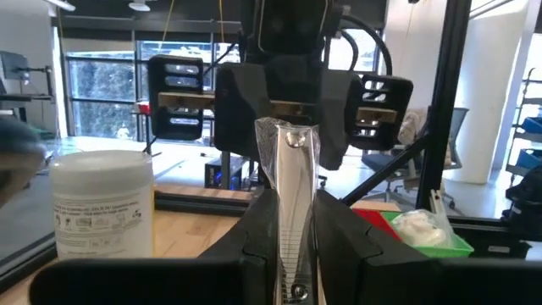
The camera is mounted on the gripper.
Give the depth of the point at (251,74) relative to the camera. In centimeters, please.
16.8 cm
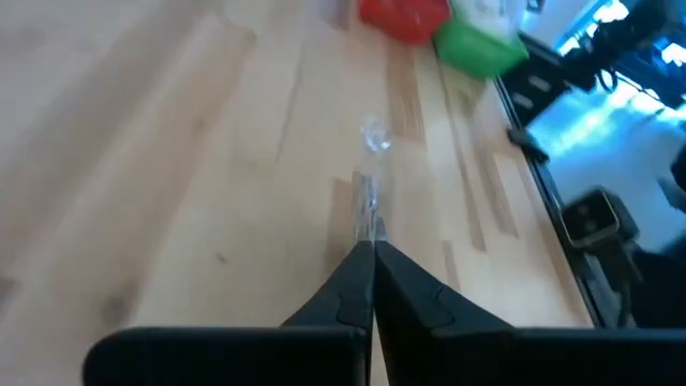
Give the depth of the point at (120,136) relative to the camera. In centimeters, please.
20.1 cm
